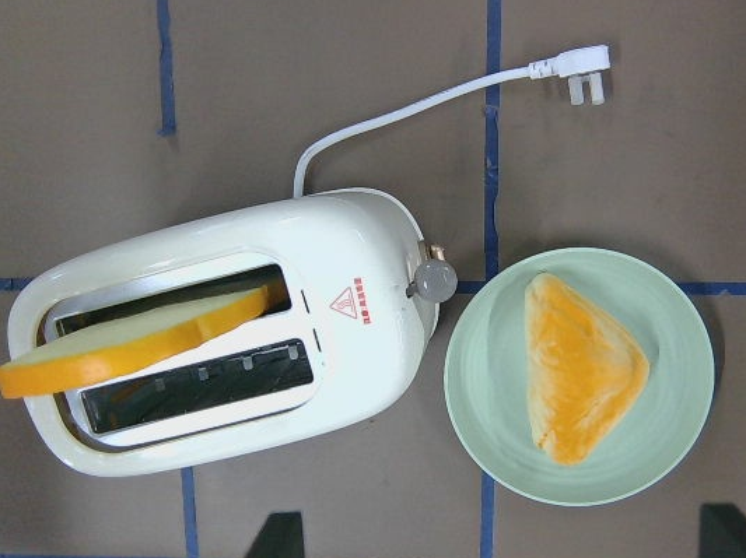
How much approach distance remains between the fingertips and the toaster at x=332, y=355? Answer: approx. 18.8 centimetres
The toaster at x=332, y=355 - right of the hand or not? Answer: no
